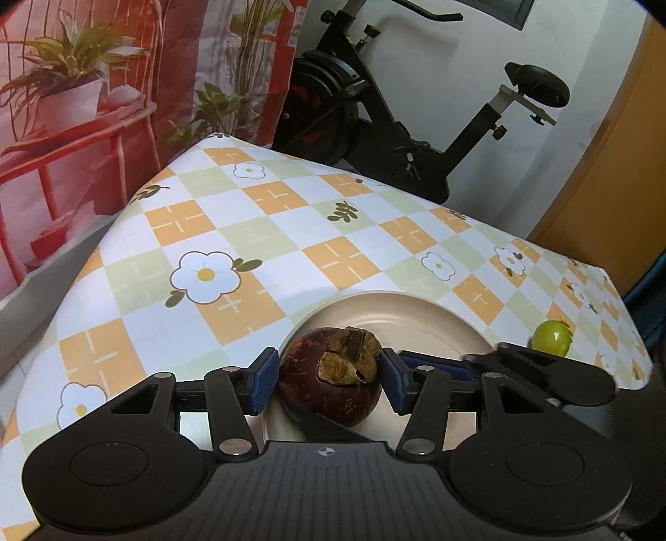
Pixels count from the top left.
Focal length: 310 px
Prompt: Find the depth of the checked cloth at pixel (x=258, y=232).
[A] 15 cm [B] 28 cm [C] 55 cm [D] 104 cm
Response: B

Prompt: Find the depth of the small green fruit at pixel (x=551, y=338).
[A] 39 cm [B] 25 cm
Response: B

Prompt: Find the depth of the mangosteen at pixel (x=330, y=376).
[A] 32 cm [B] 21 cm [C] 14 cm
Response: C

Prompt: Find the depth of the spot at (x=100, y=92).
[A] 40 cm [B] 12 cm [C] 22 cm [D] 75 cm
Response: A

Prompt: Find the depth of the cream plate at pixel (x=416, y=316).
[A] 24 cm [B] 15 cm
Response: A

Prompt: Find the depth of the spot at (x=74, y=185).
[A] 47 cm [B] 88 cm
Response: A

